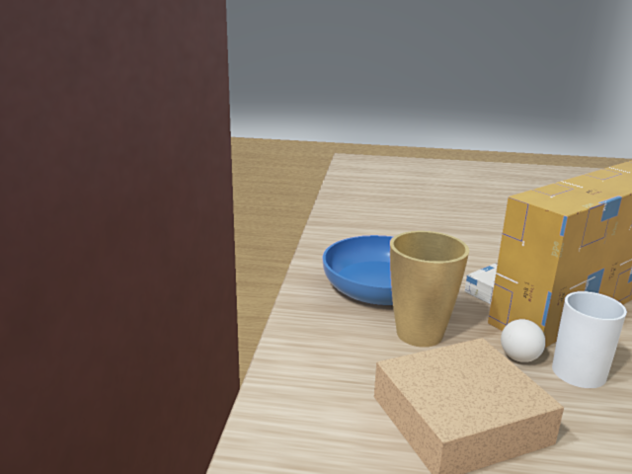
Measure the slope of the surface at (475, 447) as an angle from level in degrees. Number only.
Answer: 90
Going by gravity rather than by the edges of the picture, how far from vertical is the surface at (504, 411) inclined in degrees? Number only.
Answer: 90
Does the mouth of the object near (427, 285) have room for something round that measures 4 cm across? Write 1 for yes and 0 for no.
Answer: 1
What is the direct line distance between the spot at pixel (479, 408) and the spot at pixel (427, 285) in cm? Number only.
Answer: 14
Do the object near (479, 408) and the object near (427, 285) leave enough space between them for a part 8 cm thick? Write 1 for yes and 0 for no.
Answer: 0
